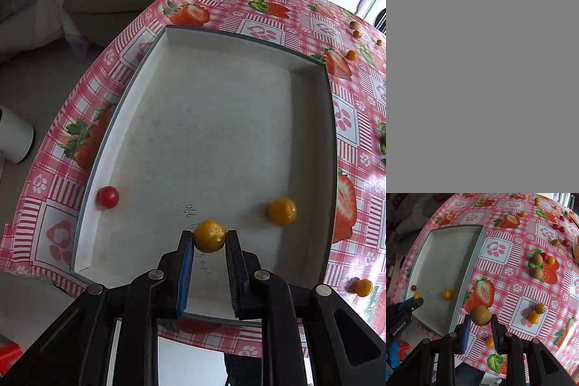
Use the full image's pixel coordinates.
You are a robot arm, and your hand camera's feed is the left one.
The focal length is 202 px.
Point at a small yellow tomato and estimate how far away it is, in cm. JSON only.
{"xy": [209, 235], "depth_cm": 11.3}
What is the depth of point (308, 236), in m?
0.176
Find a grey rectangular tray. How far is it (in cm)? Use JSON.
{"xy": [312, 145], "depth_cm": 19.9}
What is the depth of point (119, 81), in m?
0.194
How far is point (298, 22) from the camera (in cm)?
26.7
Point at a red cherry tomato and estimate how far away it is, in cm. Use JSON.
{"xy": [107, 197], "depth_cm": 16.0}
